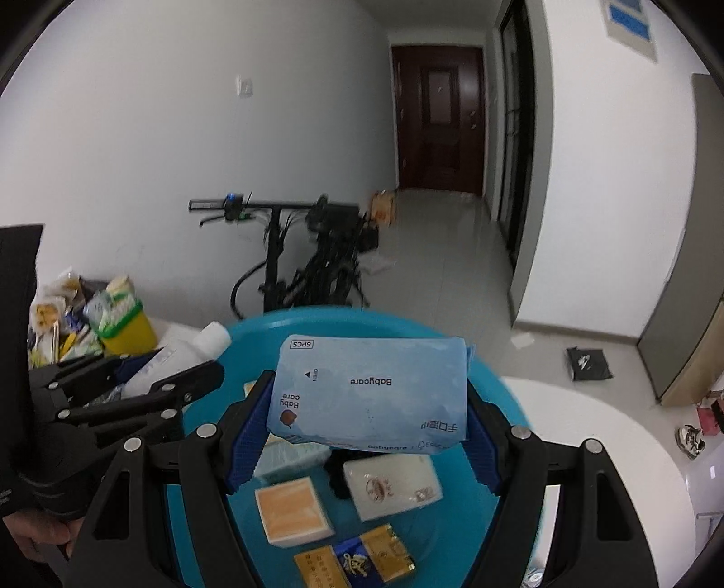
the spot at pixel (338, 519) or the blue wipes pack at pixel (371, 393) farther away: The spot at pixel (338, 519).
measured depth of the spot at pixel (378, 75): 2.31 meters.
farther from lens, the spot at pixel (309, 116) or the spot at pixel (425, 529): The spot at pixel (309, 116).
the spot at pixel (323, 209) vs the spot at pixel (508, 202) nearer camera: The spot at pixel (323, 209).
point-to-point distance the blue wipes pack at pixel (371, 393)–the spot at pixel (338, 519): 0.20 meters.
